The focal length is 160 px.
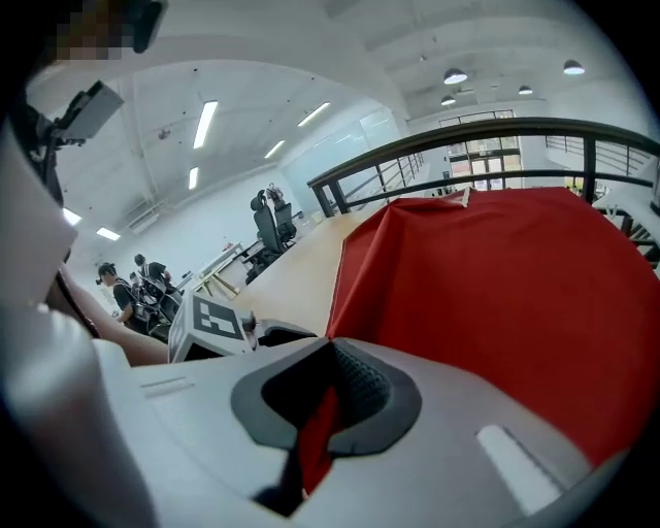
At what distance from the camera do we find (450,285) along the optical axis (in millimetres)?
224

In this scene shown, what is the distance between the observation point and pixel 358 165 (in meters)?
0.752

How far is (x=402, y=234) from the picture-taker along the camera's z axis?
41.6cm

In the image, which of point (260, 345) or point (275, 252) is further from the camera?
point (275, 252)

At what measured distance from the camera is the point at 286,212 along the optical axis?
299.4 cm

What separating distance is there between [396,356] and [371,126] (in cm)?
562.7

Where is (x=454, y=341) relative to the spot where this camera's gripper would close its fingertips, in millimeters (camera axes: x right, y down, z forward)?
(162, 49, 50)

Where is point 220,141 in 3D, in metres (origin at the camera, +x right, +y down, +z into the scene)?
(-3.270, -3.511, 3.267)

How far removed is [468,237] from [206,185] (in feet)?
21.396

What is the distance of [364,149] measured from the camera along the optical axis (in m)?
4.259

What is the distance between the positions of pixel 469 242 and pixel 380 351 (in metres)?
0.339

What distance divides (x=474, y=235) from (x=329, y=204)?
95.5 cm

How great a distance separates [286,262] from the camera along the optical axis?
64.6 cm

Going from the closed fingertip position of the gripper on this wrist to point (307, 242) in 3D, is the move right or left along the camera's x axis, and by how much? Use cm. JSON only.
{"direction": "left", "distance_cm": 11.0}

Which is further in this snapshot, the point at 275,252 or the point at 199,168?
the point at 199,168

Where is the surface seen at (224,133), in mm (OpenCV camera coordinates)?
(-2993, -3565, 3049)

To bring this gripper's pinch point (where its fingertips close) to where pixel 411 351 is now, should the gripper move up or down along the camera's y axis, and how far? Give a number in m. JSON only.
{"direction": "down", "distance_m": 0.063}

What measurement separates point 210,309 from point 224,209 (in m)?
6.119

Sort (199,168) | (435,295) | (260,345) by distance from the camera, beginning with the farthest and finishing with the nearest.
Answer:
(199,168) → (435,295) → (260,345)

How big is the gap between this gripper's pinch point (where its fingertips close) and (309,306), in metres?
0.258

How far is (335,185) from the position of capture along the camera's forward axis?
91.9 centimetres

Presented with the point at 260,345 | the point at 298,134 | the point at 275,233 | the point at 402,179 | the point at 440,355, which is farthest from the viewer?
the point at 298,134

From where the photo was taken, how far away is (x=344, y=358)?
0.298ft

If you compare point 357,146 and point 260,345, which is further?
point 357,146

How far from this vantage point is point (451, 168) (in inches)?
190.66

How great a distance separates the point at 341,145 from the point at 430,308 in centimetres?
585.1

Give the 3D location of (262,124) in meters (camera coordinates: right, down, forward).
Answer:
(-2.155, -4.247, 3.619)
